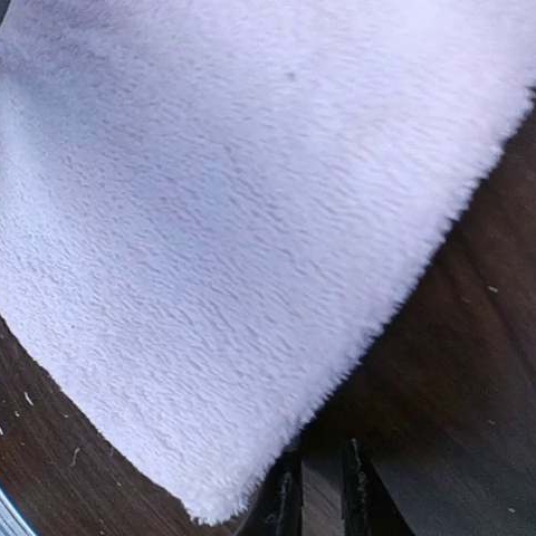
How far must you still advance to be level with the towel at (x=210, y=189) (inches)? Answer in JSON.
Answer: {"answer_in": 1.1}
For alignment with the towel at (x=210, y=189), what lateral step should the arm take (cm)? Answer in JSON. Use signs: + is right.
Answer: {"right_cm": -2.8}
